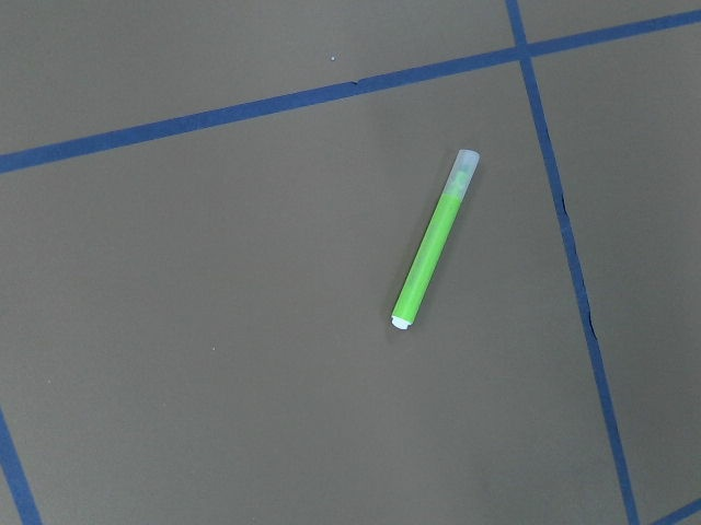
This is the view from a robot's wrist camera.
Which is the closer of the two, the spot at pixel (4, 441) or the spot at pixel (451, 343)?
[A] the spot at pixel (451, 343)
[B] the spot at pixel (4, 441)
B
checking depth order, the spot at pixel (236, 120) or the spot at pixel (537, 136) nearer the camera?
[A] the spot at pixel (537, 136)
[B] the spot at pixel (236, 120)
B
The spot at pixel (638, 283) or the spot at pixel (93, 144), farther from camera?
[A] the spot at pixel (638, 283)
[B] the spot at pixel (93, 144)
A
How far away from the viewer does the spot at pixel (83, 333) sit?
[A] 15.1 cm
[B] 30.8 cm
B
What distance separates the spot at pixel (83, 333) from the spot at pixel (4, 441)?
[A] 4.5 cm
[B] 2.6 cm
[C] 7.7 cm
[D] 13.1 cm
C
